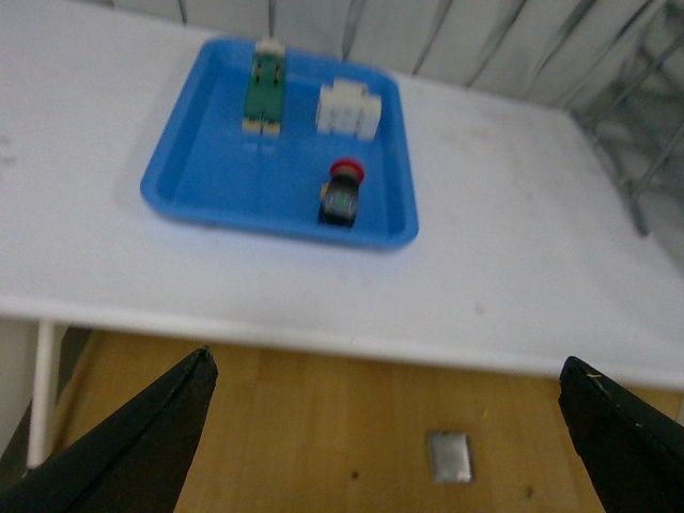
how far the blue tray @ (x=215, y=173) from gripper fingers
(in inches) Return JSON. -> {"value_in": 15.7}
